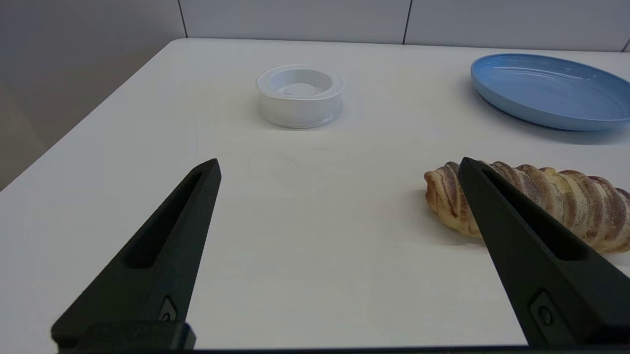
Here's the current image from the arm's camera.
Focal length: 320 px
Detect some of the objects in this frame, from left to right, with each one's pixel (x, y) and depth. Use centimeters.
1. white round bowl: [293, 96]; 34.2 cm
2. blue oval plate: [551, 92]; 43.4 cm
3. braided bread loaf: [597, 212]; 22.0 cm

